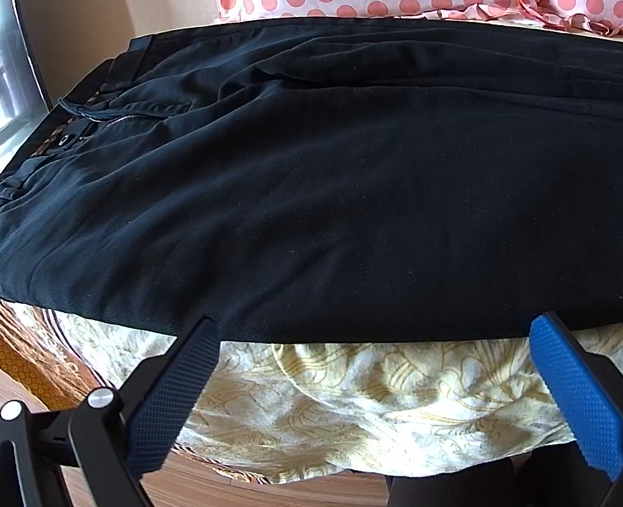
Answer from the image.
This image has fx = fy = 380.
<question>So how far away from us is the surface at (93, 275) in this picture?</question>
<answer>about 155 mm</answer>
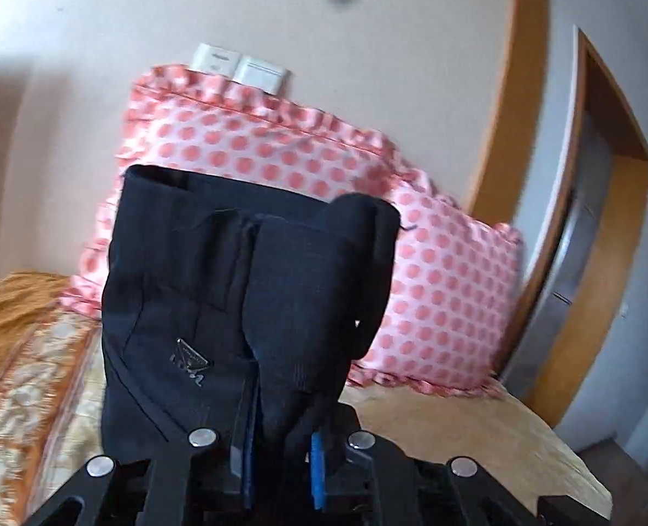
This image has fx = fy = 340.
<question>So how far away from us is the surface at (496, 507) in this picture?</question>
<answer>about 51 mm</answer>
